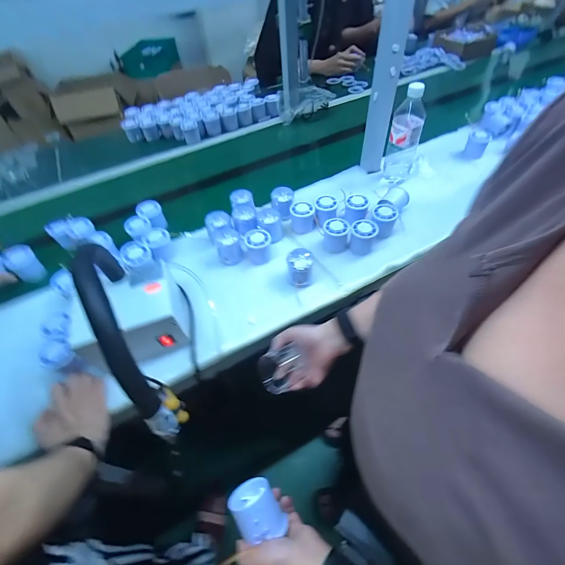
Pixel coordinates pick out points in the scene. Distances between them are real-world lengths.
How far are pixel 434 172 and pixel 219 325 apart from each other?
70.0 cm

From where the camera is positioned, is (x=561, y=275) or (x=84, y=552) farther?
(x=84, y=552)

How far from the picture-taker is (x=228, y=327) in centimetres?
57.3

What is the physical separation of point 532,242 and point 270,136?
109.4 centimetres

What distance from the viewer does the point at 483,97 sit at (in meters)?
1.451

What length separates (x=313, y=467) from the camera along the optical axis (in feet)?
3.492

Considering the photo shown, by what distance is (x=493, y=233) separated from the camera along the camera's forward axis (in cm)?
19.4

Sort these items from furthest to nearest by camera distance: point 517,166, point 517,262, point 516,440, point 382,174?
point 382,174 → point 517,166 → point 517,262 → point 516,440

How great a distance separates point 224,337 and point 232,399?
1.923 feet

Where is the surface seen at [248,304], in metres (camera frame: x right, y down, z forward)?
(-0.068, 0.044, 0.603)

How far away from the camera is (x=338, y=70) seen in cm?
135.4

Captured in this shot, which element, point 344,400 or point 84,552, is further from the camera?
point 344,400

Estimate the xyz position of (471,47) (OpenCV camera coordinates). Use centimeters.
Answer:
(85.8, -107.1, 137.2)

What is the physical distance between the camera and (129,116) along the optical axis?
108.4cm

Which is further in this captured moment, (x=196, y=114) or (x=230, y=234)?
(x=196, y=114)

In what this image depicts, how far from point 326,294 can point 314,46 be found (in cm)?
119.7

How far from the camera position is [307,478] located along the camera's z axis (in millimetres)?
1038

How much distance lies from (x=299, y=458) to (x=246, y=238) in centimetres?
87.7

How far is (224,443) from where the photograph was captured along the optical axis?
1.065m

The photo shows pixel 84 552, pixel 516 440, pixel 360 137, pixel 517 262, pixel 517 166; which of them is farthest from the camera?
pixel 360 137

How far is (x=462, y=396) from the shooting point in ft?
0.521

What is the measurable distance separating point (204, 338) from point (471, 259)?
47.4 centimetres

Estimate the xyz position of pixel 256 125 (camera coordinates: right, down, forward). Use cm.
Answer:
(-9.7, -57.4, 110.4)
